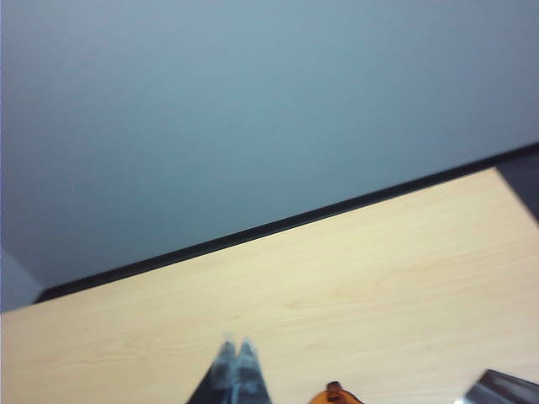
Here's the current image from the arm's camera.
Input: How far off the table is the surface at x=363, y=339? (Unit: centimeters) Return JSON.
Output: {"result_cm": 0.0}
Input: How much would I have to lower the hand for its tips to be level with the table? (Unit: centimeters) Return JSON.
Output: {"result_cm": 33.3}
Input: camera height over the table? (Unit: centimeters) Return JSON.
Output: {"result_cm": 40.4}
